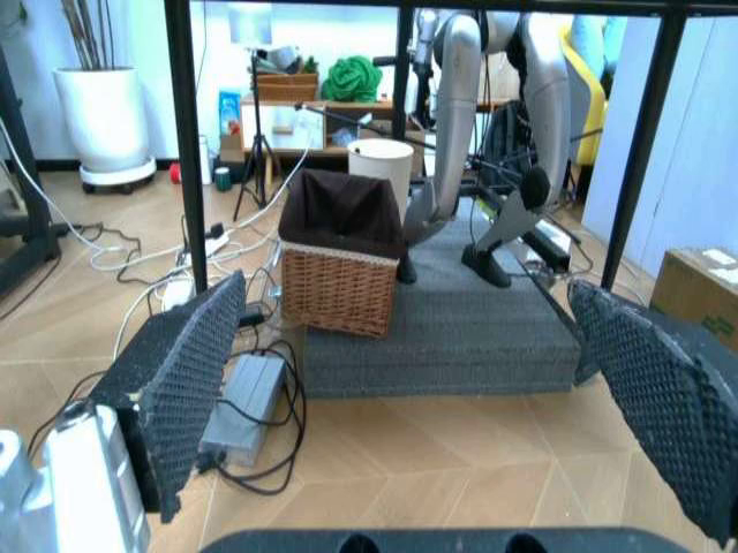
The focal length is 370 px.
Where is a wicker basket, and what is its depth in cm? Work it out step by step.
Pixel: (337, 288)
Edges: (282, 281), (393, 299)
Apparent size = √((393 - 282)² + (299 - 281)²) = 112 px
True size ≈ 29.3 cm
Depth = focal length × true size / apparent size = 370 × 29.3 / 112 = 96.8 cm
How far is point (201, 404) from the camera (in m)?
0.094
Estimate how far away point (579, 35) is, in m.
2.234
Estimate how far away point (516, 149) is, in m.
2.260
